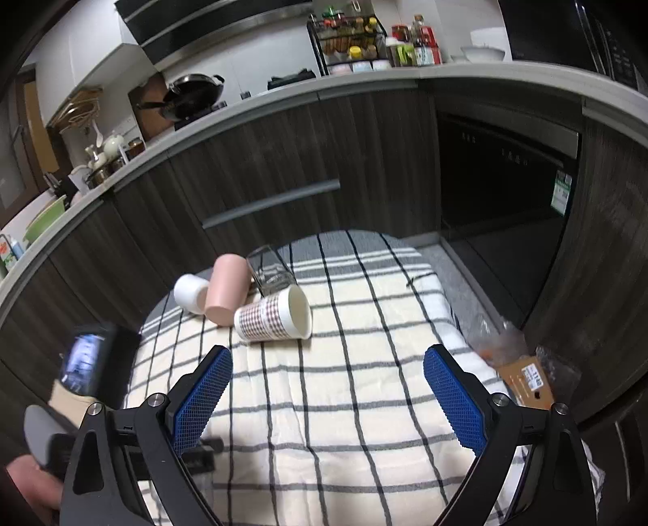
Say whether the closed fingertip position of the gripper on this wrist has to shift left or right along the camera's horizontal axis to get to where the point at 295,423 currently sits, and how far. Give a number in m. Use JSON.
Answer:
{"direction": "left", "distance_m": 0.039}

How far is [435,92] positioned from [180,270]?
1319mm

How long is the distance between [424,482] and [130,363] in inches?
10.45

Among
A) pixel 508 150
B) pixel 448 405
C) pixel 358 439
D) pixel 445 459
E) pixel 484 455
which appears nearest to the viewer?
pixel 484 455

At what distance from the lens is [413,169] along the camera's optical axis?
2.871ft

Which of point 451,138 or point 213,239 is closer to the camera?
point 451,138

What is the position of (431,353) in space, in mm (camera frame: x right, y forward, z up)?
(47, 103, -34)

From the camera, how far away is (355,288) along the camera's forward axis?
0.387m

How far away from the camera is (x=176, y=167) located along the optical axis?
758mm

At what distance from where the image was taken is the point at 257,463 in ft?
0.704

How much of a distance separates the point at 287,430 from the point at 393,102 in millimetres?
952

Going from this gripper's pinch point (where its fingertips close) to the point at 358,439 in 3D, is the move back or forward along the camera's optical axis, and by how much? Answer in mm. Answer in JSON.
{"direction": "forward", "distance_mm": 92}

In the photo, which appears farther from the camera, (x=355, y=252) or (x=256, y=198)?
(x=256, y=198)

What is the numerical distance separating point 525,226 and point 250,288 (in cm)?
64.5

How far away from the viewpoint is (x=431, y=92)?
64.8 centimetres

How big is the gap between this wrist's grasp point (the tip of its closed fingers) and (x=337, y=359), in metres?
0.186

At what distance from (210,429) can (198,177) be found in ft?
2.845

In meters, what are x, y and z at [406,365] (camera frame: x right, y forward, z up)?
(0.091, 0.273, -0.103)

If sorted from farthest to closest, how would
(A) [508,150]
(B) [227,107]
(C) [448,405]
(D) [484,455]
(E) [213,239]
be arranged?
(E) [213,239], (B) [227,107], (A) [508,150], (C) [448,405], (D) [484,455]

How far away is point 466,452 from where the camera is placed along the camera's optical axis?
0.574 feet

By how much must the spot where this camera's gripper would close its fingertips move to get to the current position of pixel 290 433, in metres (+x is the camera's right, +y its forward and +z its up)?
(-0.044, 0.110, -0.138)

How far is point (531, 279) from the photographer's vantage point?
0.489 meters

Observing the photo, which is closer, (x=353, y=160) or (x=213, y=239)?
(x=353, y=160)

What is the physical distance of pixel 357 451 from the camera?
21.1cm

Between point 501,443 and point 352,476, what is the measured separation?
0.210 meters

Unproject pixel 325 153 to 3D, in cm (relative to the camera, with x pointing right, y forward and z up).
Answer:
(-1.2, 81.6, 44.5)

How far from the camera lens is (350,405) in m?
0.254
